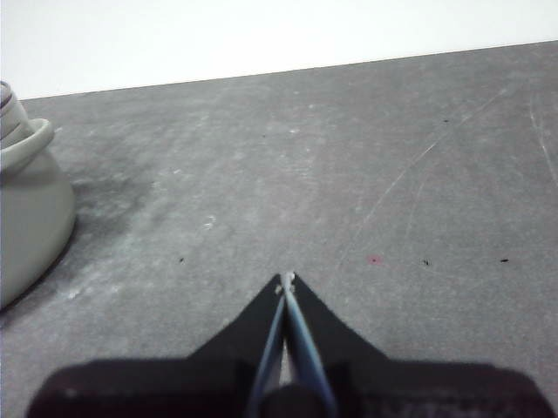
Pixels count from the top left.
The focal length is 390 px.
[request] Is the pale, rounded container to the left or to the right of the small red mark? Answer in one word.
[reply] Left
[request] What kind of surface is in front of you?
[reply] It is a flat grey surface with scratches and small marks on it.
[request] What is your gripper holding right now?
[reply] My gripper isn't holding anything that can be seen.
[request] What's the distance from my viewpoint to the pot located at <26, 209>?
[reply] 29.7 centimetres
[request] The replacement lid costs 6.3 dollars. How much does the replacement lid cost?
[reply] The replacement lid costs 6.3 dollars.
